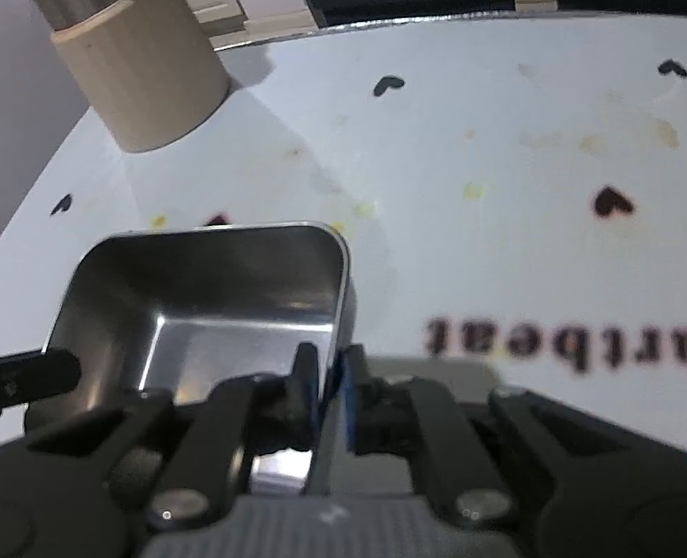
Comparing the surface at (639, 429) and the surface at (10, 224), the smaller distance from the camera belongs to the surface at (639, 429).
The distance separating the surface at (580, 403) and the surface at (302, 7) is roughly 84.9 inches.
Between the surface at (524, 211) and the surface at (580, 403), the one closer to the camera is the surface at (580, 403).
Looking through the camera, the surface at (622, 422) is about 9.0 inches away.
Between the surface at (302, 7) and the surface at (521, 222), the more distant from the lens is the surface at (302, 7).
Measured point to point, the surface at (524, 211) and the surface at (622, 422) are 6.0 inches apart.
